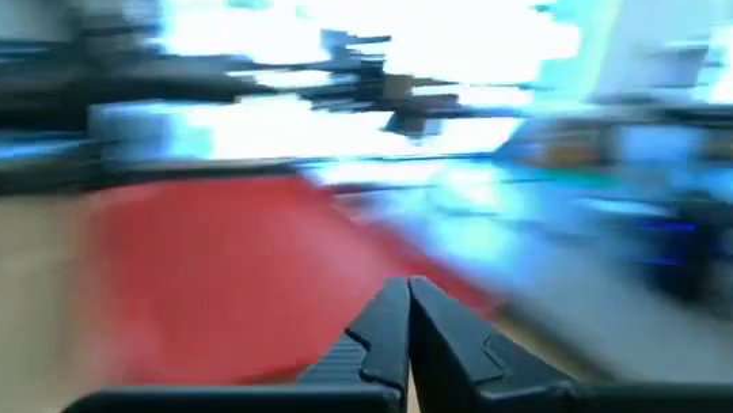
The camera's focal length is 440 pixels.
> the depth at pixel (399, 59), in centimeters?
264.4
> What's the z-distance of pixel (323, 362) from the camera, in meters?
0.064
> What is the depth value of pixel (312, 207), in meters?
0.707
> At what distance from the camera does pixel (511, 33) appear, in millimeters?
2631
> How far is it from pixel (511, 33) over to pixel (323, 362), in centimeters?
290.5
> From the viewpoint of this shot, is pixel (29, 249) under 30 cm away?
No.
